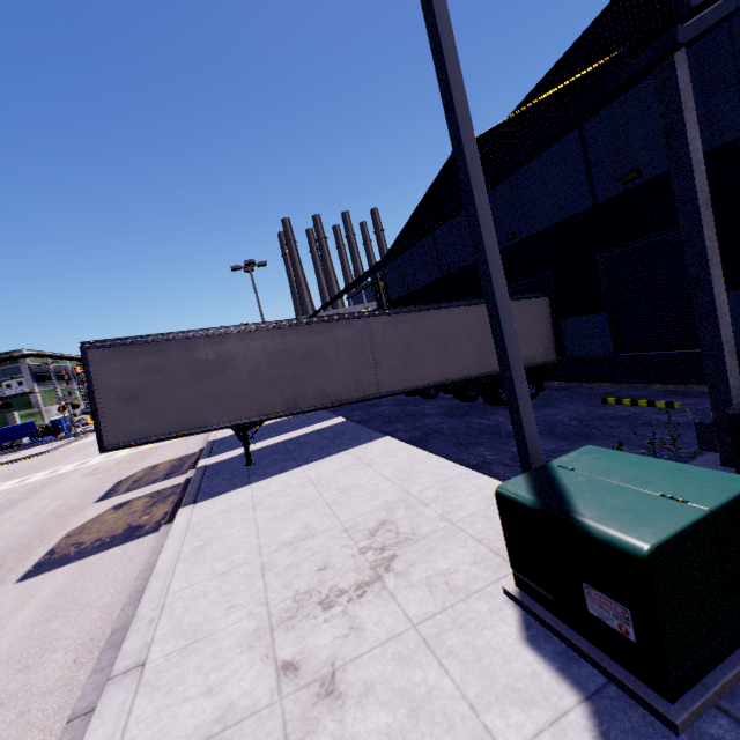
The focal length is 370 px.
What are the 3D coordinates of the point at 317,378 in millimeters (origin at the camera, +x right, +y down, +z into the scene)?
(-1605, 265, 11289)

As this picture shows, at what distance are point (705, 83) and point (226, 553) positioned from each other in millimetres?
14481

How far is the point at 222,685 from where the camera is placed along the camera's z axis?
10.8 ft

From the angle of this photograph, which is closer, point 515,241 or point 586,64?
point 586,64

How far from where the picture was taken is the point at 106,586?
6160mm

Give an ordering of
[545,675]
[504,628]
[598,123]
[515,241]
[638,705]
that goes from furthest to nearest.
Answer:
[515,241], [598,123], [504,628], [545,675], [638,705]

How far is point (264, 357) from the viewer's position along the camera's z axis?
35.3 ft

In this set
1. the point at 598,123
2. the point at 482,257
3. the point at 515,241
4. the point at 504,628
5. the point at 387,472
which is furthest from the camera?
the point at 515,241

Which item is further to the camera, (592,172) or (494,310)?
(592,172)

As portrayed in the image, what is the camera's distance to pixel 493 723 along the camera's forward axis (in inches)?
97.1

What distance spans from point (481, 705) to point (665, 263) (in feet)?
41.2

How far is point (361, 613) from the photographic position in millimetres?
3766

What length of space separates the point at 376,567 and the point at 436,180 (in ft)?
63.6

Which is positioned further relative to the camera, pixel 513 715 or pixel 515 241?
pixel 515 241

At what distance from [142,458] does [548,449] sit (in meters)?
18.2

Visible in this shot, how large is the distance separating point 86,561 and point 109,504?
14.4 feet

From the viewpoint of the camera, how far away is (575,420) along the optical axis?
1039cm

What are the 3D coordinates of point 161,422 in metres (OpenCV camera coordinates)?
(-5.55, 1.40, 9.84)

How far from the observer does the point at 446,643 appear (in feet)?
10.4

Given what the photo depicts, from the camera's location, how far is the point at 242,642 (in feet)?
12.4

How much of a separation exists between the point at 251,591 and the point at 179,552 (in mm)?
2334

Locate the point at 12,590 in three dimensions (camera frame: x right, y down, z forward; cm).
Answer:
(-668, 411, 691)

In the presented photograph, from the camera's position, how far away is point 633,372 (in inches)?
482
